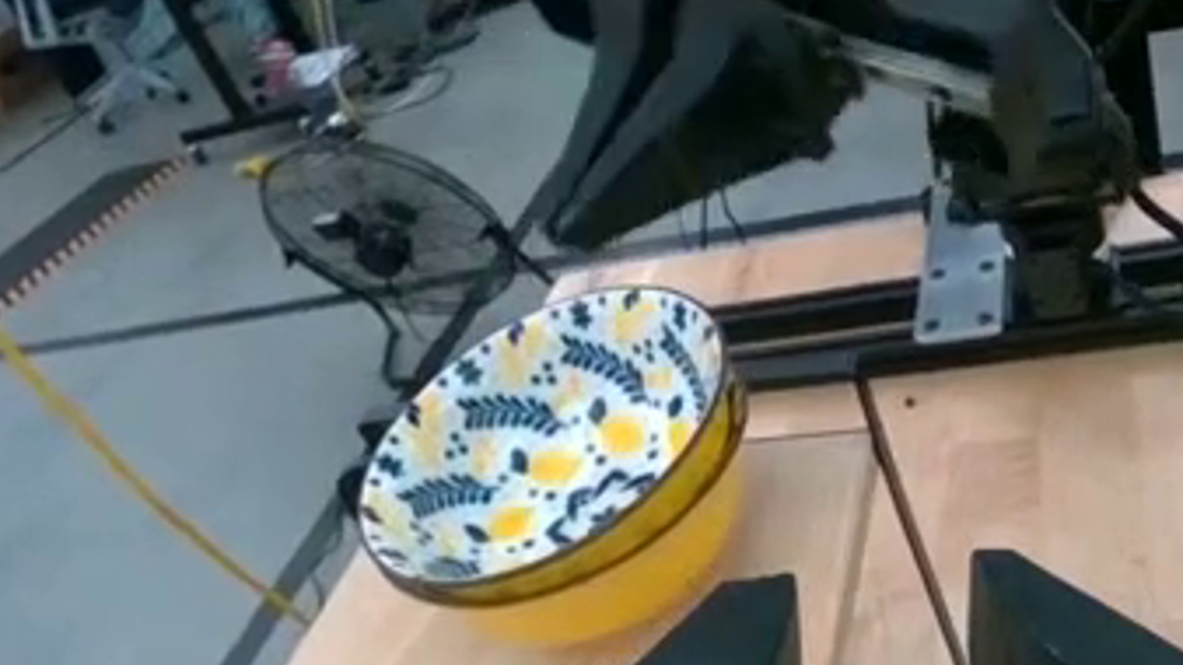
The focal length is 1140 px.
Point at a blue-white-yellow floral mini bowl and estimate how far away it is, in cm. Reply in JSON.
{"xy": [551, 498], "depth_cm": 36.6}
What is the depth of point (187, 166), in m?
4.206
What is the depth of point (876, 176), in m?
2.638
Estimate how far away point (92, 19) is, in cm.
483.7
